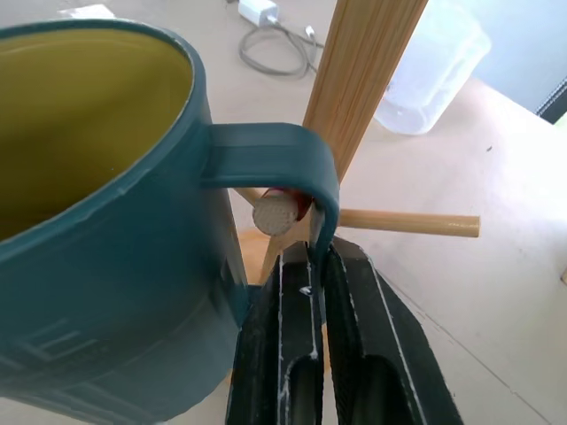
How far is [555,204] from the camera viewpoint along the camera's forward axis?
39.5 centimetres

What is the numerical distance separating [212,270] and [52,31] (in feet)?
0.227

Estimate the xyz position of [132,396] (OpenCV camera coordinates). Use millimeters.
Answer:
(-38, 47, 89)

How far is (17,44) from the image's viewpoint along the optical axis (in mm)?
84

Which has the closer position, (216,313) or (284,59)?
(216,313)

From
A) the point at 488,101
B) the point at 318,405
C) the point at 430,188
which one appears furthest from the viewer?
the point at 488,101

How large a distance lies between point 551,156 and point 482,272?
0.260m

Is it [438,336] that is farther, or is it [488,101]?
[488,101]

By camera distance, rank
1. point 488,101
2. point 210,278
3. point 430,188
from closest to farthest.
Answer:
point 210,278 → point 430,188 → point 488,101

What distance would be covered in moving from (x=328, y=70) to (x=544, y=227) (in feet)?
1.263

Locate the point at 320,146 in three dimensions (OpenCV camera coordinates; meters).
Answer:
(0.009, -0.014, 0.076)

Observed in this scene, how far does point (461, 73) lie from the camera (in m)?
0.378

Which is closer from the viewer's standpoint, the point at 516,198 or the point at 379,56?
the point at 379,56

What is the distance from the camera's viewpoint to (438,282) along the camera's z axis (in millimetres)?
292

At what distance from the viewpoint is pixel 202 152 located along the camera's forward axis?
0.218 ft

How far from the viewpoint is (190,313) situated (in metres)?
0.082

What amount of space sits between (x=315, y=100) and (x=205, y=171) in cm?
5.3

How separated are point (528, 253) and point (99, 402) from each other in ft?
1.259

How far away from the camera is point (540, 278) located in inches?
12.72

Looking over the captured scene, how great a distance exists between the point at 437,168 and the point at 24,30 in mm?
384

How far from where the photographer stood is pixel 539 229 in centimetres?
36.3

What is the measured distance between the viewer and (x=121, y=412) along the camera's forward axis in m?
0.093

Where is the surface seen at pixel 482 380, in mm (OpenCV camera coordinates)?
(149, 124, 254)
